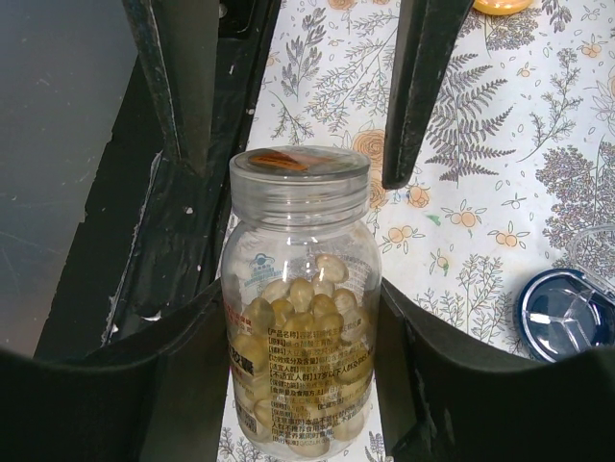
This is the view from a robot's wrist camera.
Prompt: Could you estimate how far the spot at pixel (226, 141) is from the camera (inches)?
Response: ~13.6 inches

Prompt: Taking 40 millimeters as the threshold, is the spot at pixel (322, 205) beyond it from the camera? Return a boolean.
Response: true

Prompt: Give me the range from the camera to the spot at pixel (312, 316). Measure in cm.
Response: ~10.2 centimeters

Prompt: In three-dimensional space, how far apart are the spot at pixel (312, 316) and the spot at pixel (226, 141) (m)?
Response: ~0.276 meters

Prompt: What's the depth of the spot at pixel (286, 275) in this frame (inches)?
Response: ~4.0 inches

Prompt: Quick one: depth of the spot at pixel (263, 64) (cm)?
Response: ~36.8 centimeters

